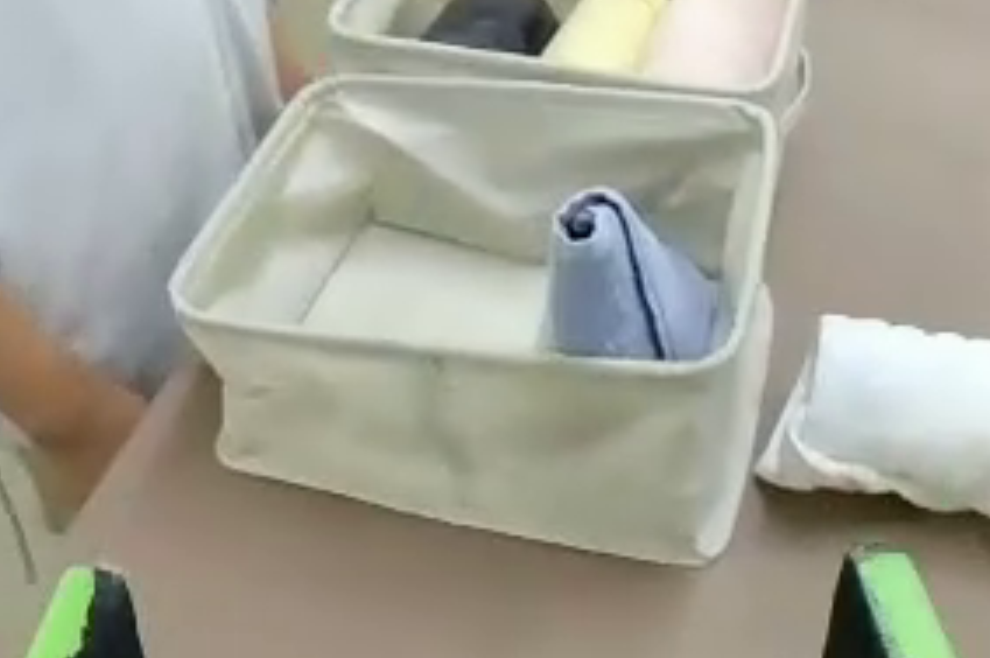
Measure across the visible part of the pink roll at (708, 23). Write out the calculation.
Actual size ≈ 8.2 cm
Opposite edges: (663, 14), (783, 38)
Apparent size = √((783 - 663)² + (38 - 14)²) = 122 px
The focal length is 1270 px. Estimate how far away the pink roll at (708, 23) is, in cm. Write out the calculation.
Depth = focal length · actual size / apparent size = 1270 · 8.2 / 122 = 85.4 cm
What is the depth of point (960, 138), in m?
0.871
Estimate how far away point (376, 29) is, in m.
0.828
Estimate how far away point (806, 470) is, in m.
0.608
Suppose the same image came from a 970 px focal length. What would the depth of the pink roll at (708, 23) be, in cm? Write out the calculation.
Depth = focal length · actual size / apparent size = 970 · 8.2 / 122 = 65.2 cm
